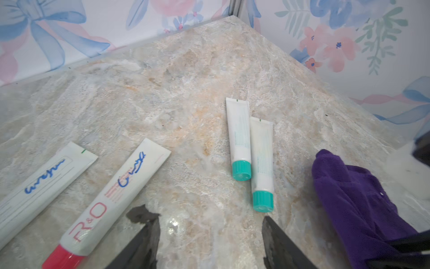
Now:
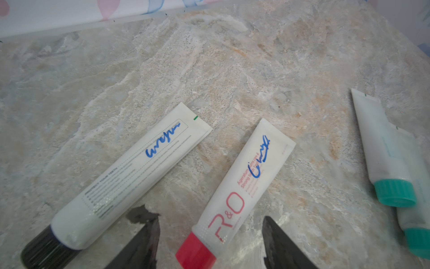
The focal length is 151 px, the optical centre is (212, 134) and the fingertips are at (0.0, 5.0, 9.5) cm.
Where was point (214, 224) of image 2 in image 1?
[74, 230]
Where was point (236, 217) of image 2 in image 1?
[96, 221]
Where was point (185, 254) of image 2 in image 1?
[51, 260]
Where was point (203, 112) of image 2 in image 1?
[93, 144]
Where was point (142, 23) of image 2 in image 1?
[40, 82]
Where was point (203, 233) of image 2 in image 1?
[65, 239]
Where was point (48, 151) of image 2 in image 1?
out of view
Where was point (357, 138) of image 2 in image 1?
[228, 135]
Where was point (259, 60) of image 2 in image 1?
[149, 91]
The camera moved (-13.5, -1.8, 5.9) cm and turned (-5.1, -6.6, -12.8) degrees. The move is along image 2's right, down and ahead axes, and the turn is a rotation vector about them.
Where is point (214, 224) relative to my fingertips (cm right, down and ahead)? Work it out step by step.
Match in image 1: (74, 230)
Lens distortion: small
Without the rotation = (74, 230) rotated by (5.1, 6.6, 12.8) degrees = (94, 178)
Parallax in x = 94 - 214 = -120 px
Pixels from centre = 94 - 212 = -118 px
Depth = (focal length * move right - pixels from centre * move ahead) / parallax = (151 * (-13.5) - (-118) * 5.9) / (-120) = (-2038.5 - (-696.2)) / (-120) = -1342.3 / (-120) = 11.2 cm
Right of the camera: about 0.1 cm
Down from the camera: about 6.2 cm
From the fingertips = (right, down, depth) - fingertips = (0.1, 6.2, 11.2) - (0.0, 5.0, 9.5) = (0.1, 1.2, 1.7) cm
Between the fingers? no
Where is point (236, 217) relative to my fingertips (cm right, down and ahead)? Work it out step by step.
Match in image 1: (96, 221)
Lens distortion: small
Without the rotation = (96, 221) rotated by (5.1, 6.6, 12.8) degrees = (112, 176)
Parallax in x = 112 - 236 = -124 px
Pixels from centre = 112 - 212 = -100 px
Depth = (focal length * move right - pixels from centre * move ahead) / parallax = (151 * (-13.5) - (-100) * 5.9) / (-124) = (-2038.5 - (-590)) / (-124) = -1448.5 / (-124) = 11.7 cm
Right of the camera: about 1.9 cm
Down from the camera: about 6.0 cm
From the fingertips = (right, down, depth) - fingertips = (1.9, 6.0, 11.7) - (0.0, 5.0, 9.5) = (1.9, 1.0, 2.2) cm
Between the fingers? no
